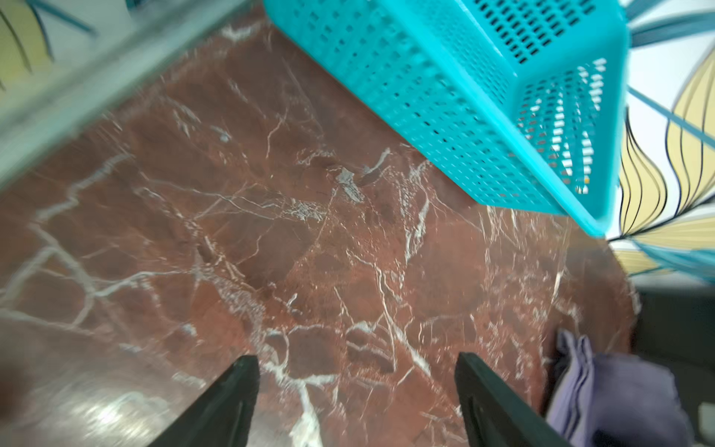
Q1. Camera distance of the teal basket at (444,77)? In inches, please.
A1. 6 inches.

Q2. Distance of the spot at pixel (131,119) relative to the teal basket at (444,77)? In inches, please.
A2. 8 inches.

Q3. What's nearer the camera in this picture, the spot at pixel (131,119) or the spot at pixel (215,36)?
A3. The spot at pixel (131,119).

